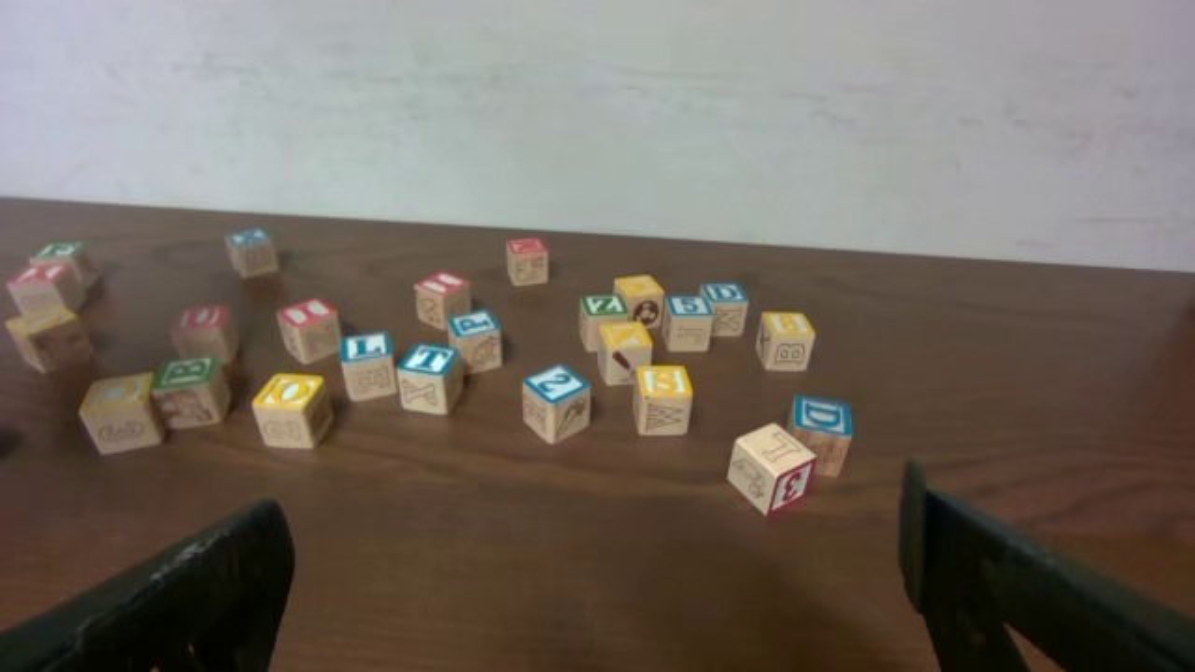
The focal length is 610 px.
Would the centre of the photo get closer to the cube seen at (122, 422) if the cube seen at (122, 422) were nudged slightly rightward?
yes

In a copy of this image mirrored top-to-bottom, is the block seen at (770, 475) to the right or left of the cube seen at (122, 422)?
right

